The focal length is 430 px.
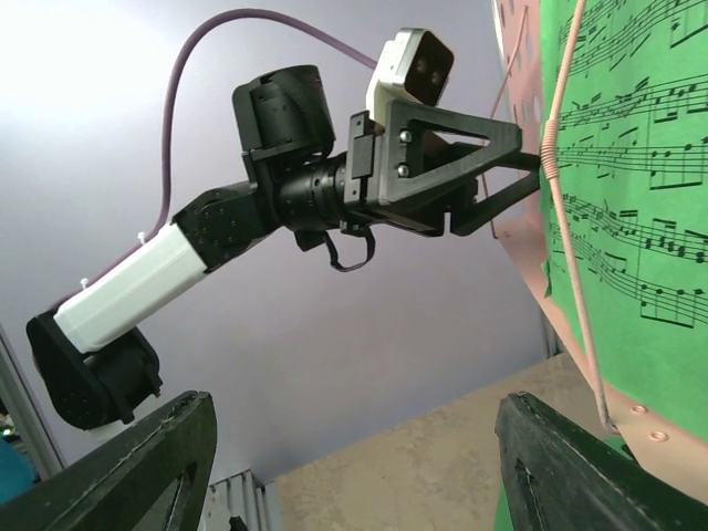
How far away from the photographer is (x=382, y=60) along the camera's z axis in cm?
29.5

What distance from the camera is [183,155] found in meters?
0.729

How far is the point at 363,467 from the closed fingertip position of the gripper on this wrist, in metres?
0.762

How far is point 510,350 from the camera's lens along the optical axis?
3.242 feet

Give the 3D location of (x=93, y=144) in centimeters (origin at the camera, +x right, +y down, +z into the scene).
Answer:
(-41.9, -19.1, 68.9)

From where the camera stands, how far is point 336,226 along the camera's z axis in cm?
33.7

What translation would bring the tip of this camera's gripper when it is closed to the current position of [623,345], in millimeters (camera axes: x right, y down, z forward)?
(89, -6, 47)

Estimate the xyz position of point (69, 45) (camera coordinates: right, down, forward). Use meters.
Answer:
(-0.437, -0.333, 0.657)

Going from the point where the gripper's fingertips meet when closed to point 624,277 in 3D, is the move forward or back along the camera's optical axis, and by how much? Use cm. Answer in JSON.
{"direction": "forward", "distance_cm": 4.5}

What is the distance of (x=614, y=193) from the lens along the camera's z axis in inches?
5.86

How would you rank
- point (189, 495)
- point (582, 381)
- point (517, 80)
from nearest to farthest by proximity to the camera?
point (189, 495) < point (517, 80) < point (582, 381)

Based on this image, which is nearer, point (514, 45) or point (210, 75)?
point (514, 45)

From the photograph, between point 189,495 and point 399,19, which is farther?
point 399,19

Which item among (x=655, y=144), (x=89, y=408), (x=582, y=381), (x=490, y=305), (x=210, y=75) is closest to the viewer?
(x=655, y=144)

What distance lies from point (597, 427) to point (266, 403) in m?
0.596

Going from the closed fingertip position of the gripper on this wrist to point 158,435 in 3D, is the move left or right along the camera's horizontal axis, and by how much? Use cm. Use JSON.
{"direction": "left", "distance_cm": 3.3}

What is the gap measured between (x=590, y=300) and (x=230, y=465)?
2.752 ft

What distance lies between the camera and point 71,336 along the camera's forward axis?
1.355 ft

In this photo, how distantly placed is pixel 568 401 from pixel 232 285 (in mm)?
661

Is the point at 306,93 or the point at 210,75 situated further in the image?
the point at 210,75

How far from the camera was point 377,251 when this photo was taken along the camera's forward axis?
0.857 meters

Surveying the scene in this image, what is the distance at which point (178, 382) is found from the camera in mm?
789

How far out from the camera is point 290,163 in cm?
34.6

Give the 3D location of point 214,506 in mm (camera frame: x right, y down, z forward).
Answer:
(-169, 293, 518)

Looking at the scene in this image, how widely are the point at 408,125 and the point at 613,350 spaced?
6.32 inches

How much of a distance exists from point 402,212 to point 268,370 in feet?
2.136
